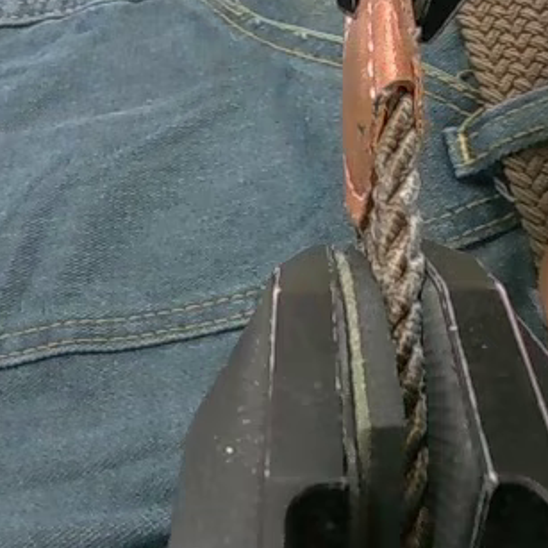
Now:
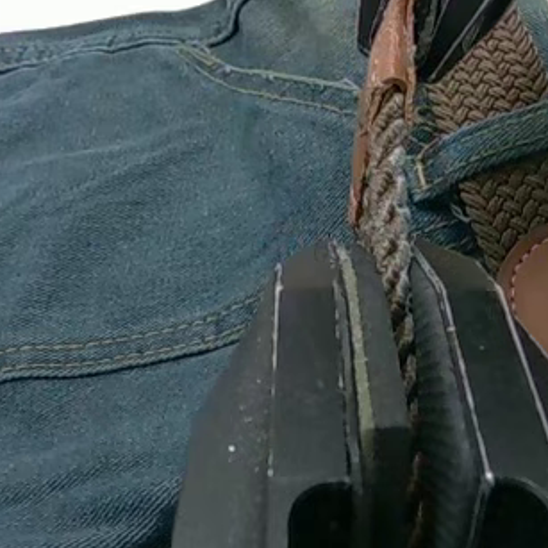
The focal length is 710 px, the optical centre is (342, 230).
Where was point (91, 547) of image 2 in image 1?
[145, 526]
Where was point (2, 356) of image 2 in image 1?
[48, 330]
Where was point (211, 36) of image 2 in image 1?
out of view
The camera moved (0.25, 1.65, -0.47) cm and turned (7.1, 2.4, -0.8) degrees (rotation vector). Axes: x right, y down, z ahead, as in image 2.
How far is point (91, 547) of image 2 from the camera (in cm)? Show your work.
In image 1: (145, 526)
Lens distortion: small
Without the rotation = (145, 526) rotated by (-7.1, -2.4, 0.8) degrees = (94, 637)
Disparity in y = 637 − 547 = 90 px
Pixels from centre = 637 − 230 = 407 px
Depth = (focal length × move down − pixels from centre × move ahead) / disparity = (710 × 1.65 − 407 × (-0.47)) / 90 = (1171.5 − (-191.29)) / 90 = 1362.79 / 90 = 15.1 cm
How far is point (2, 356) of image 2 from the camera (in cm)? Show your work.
In image 1: (48, 330)
Lens distortion: small
Without the rotation = (48, 330) rotated by (-7.1, -2.4, 0.8) degrees = (2, 420)
Disparity in y = 420 − 356 = 64 px
Pixels from centre = 420 − 230 = 190 px
Depth = (focal length × move down − pixels from centre × move ahead) / disparity = (710 × 1.65 − 190 × (-0.47)) / 64 = (1171.5 − (-89.3)) / 64 = 1260.8 / 64 = 19.7 cm
